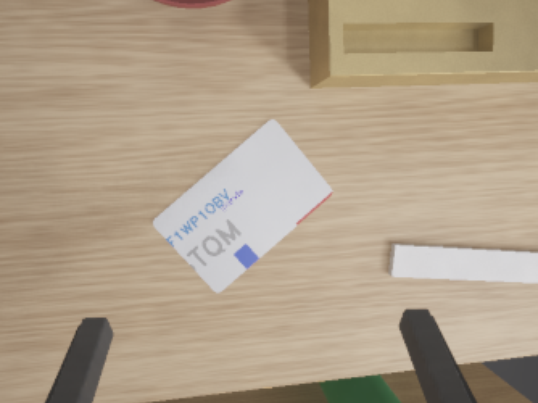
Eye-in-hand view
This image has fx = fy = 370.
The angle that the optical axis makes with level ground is 78 degrees.
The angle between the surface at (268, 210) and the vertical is 90 degrees.
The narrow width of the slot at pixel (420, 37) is 0.5 in.
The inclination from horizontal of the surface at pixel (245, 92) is 0 degrees.
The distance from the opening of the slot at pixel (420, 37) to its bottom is 0.4 in.
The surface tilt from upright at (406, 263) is 90 degrees.
